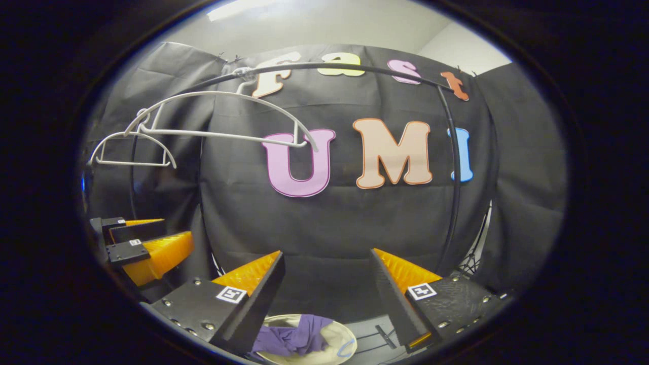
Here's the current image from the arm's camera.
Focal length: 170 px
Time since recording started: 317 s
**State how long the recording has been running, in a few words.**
317 seconds

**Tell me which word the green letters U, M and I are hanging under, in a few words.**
"Fast", but U, M and I aren't green.

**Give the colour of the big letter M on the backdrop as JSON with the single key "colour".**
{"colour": "tan"}

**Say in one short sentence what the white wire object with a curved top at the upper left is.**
It is a clothes hanger.

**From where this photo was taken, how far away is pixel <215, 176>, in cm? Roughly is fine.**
62 centimetres

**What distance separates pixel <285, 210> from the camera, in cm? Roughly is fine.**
63 centimetres

